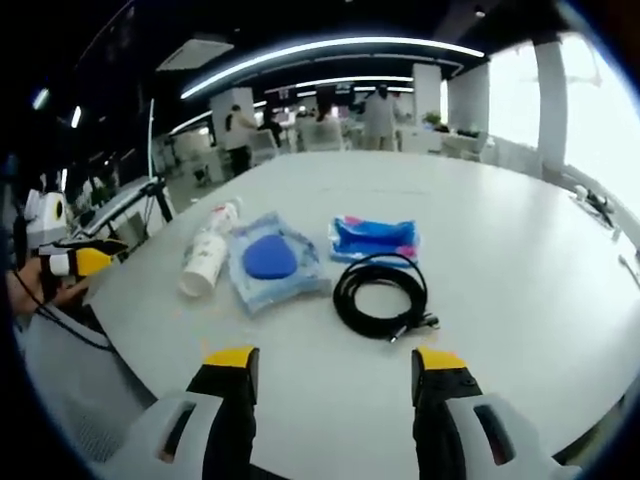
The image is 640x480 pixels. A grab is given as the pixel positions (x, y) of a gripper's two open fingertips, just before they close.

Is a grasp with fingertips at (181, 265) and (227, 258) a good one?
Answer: Yes

